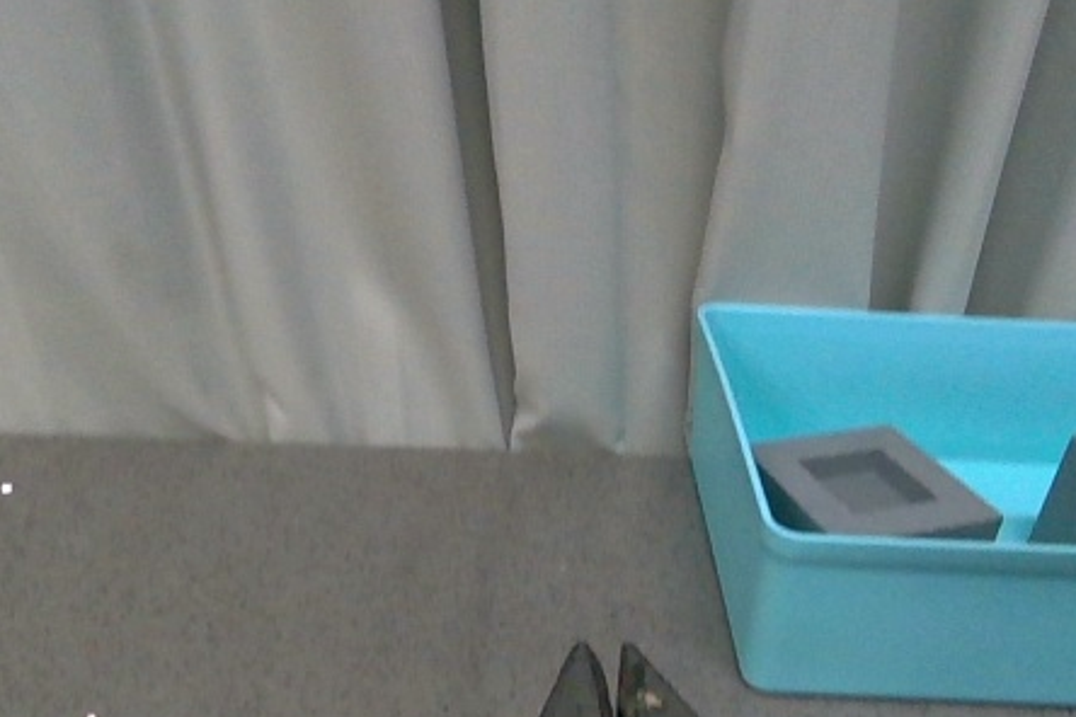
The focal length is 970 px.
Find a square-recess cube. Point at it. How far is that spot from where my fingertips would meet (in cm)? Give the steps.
Where the fingertips would meet: at (596, 667), depth ≈ 10.2 cm
Square-recess cube: at (863, 478), depth ≈ 49.0 cm
Ahead = object depth − fingertip depth = 49.0 − 10.2 = 38.8 cm
Right of the fingertips ≈ 17.5 cm
Down from the fingertips ≈ -2.5 cm
Distance = √(ahead² + right² + down²) = √(38.8² + 17.5² + (-2.5)²) = 42.6 cm
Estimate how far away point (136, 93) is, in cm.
54.0
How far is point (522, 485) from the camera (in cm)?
62.0
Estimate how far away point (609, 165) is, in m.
0.539
